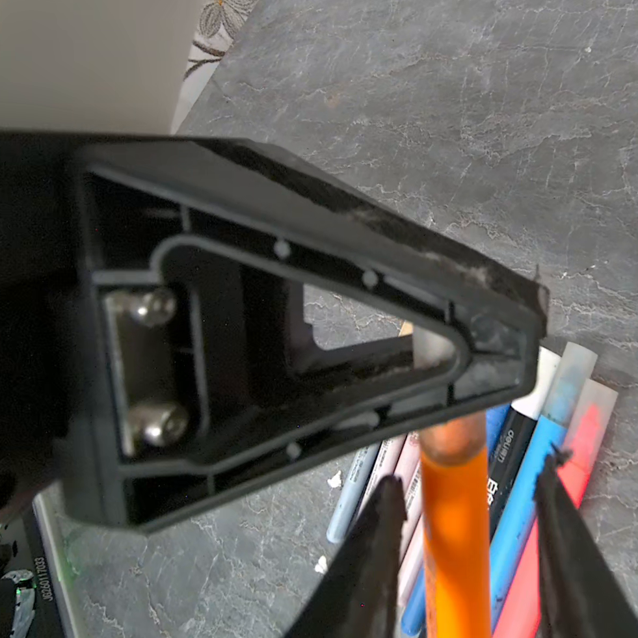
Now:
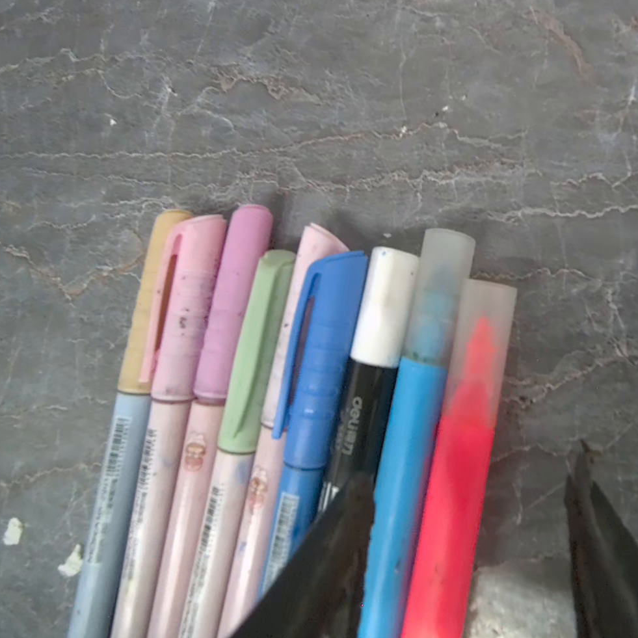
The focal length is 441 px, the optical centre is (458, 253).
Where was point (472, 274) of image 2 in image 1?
[592, 376]
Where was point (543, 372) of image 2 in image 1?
[628, 451]
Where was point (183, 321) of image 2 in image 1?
hidden
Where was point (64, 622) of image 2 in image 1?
[324, 511]
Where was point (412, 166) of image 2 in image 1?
[566, 298]
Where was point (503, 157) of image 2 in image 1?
[625, 306]
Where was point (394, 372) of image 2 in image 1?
[535, 422]
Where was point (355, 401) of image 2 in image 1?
[509, 432]
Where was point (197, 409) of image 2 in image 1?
hidden
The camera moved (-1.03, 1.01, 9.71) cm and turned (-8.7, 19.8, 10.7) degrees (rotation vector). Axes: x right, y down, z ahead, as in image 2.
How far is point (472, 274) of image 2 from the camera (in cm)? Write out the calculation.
Same point in image 1: (592, 376)
Lens distortion: small, but non-square pixels can throw off triangulation
Depth: about 13.9 cm
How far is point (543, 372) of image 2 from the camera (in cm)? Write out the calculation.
Same point in image 1: (628, 451)
Lens distortion: small, but non-square pixels can throw off triangulation
Depth: about 12.8 cm
